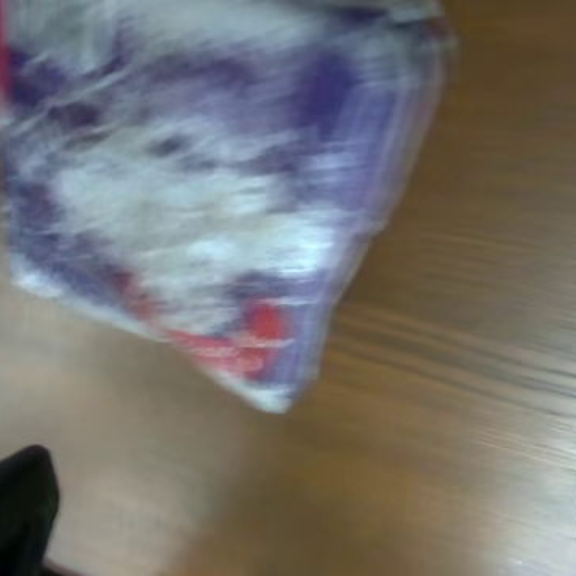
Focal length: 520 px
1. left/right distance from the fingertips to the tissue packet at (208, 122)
2.6 centimetres to the left
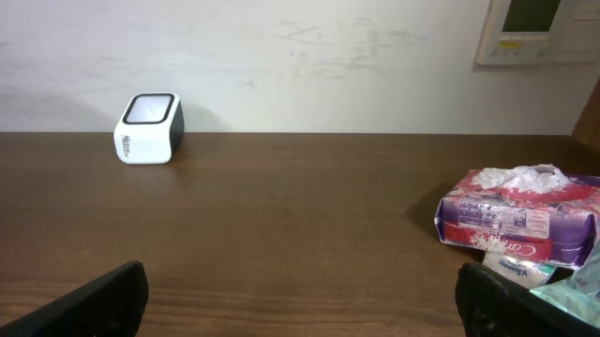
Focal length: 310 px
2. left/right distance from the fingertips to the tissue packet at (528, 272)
21.6 centimetres to the right
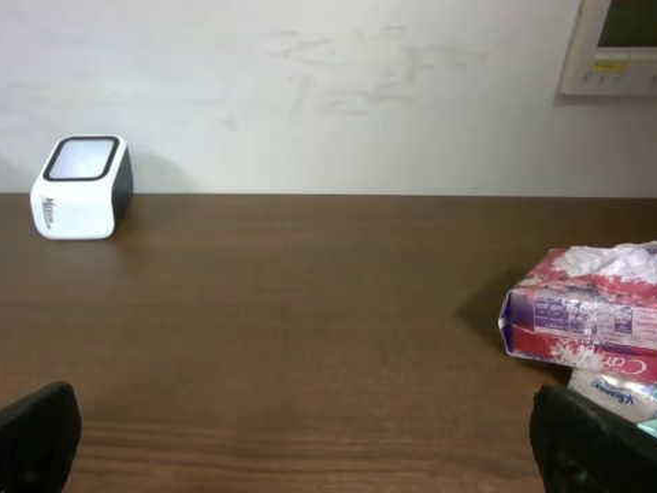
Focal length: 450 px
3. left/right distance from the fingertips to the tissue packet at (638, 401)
21.7 centimetres to the right
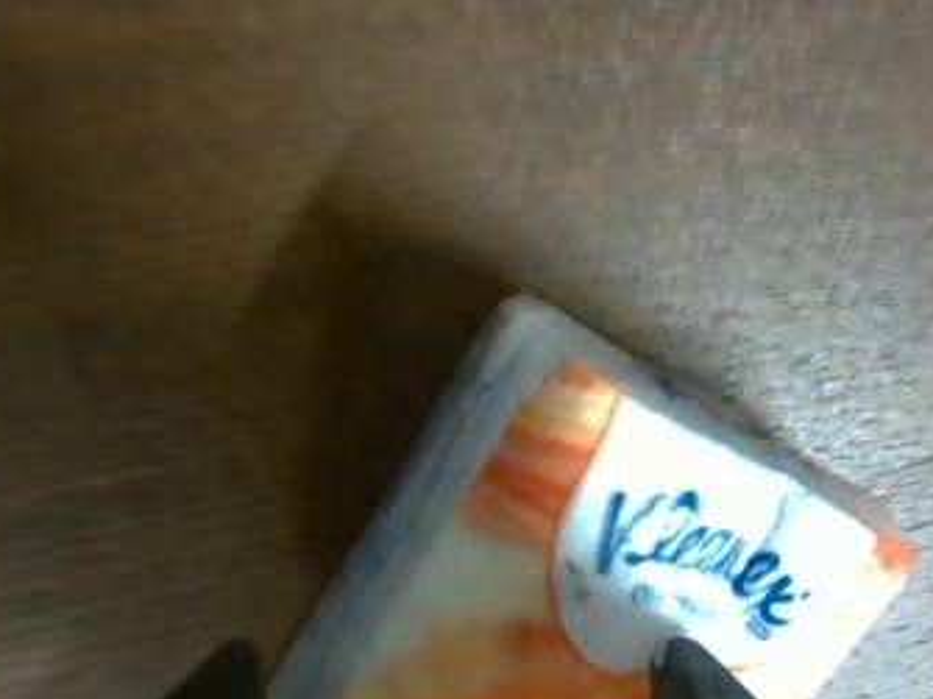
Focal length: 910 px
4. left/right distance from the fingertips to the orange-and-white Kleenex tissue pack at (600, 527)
1.5 centimetres to the right
